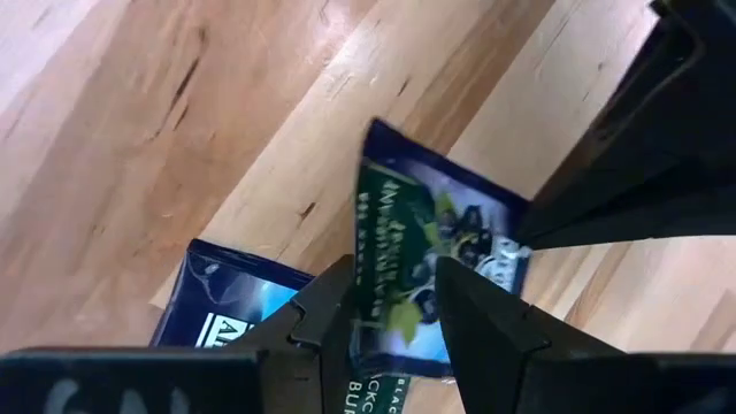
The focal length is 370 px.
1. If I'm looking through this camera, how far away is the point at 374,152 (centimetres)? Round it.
Close to 10 cm.
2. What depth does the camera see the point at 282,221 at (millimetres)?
I'd estimate 96 mm.
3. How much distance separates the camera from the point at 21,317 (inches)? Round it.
Around 3 in.
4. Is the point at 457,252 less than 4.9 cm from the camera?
no
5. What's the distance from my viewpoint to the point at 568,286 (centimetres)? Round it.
It's about 14 cm away.
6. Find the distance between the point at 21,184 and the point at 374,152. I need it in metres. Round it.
I'd say 0.08 m.
